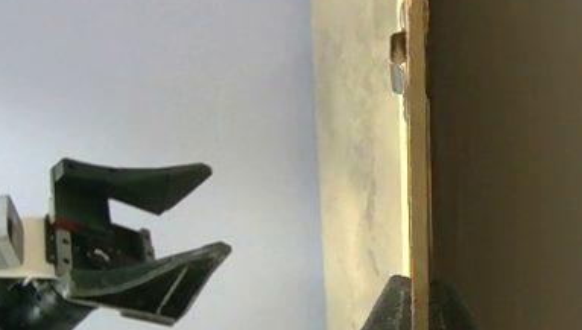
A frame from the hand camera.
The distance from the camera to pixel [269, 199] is 0.909m.
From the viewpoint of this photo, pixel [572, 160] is 0.239m away.
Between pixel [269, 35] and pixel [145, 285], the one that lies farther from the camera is pixel [269, 35].
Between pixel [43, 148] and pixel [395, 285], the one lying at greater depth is pixel [43, 148].
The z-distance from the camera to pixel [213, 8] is 0.889m.
